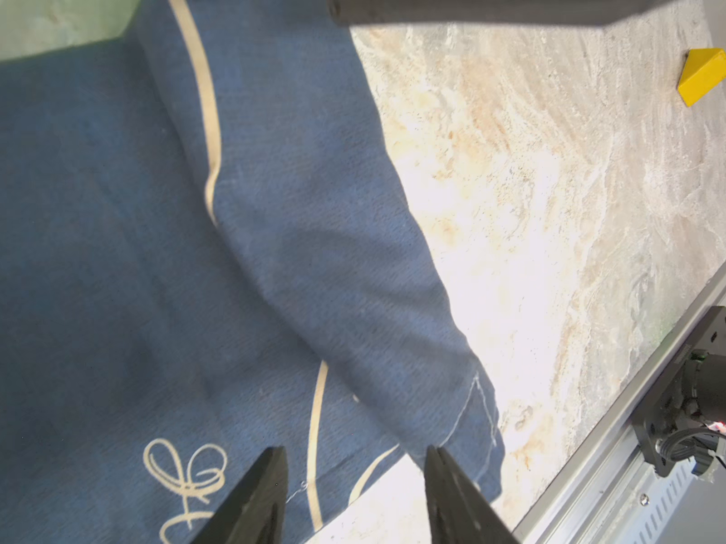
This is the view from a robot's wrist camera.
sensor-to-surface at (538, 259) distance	241 mm
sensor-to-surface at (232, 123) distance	114 mm
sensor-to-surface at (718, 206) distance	377 mm
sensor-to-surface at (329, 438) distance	166 mm
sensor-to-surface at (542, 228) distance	244 mm
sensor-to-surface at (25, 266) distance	119 mm
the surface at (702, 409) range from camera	309 mm
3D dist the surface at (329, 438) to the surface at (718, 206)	528 mm
